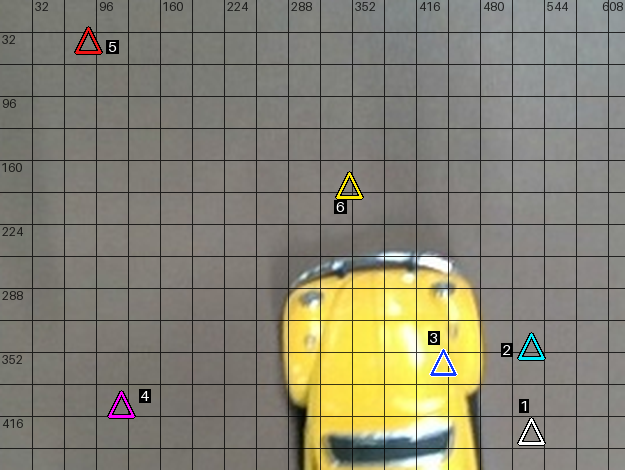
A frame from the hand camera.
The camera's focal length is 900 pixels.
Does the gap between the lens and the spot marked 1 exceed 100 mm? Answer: Yep.
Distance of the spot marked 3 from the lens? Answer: 199 mm.
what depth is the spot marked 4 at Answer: 228 mm.
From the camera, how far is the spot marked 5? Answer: 222 mm.
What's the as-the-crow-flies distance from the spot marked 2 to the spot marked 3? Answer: 34 mm.
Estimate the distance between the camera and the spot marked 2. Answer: 222 mm.
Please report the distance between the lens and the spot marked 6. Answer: 222 mm.
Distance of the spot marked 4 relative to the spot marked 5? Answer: 89 mm.
